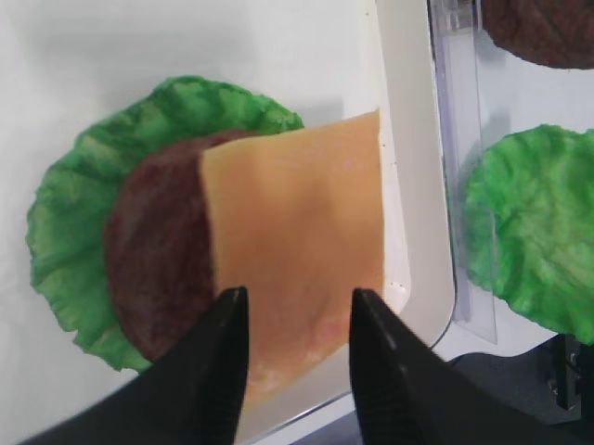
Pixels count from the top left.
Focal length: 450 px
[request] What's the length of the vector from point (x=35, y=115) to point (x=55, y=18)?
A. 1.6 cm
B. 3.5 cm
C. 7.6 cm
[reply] B
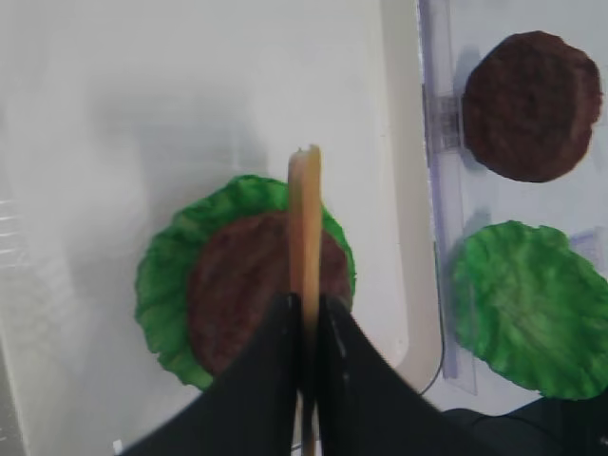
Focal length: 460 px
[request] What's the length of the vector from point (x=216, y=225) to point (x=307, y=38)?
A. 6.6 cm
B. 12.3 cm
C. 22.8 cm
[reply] B
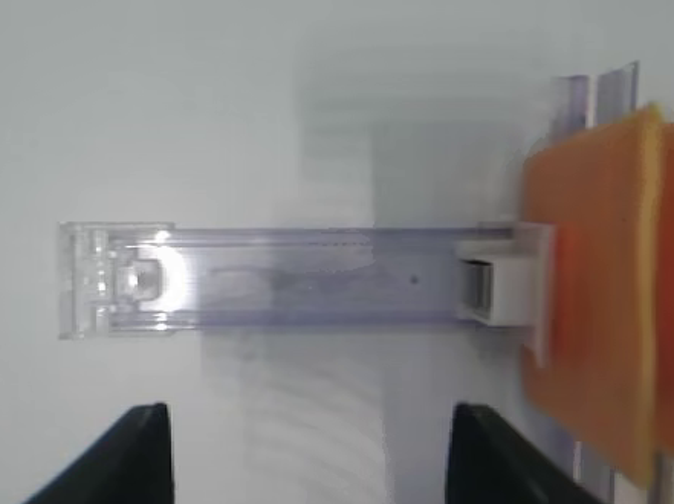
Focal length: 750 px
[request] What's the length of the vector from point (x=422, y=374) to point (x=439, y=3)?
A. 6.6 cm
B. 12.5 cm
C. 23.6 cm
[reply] B
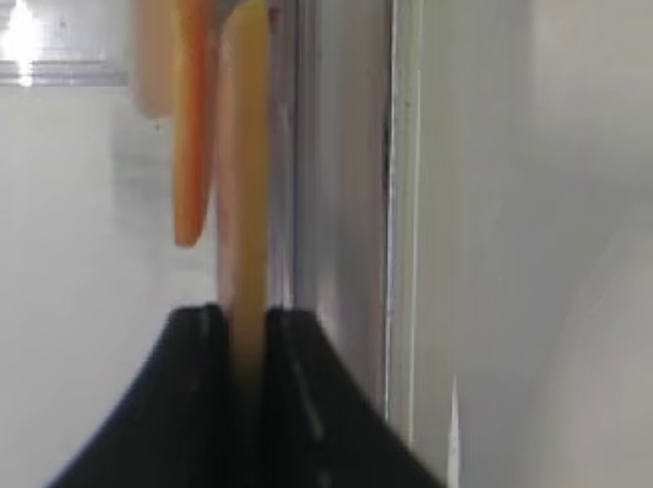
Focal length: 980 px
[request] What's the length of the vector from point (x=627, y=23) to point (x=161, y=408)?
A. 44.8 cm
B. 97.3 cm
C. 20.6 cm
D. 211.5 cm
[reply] C
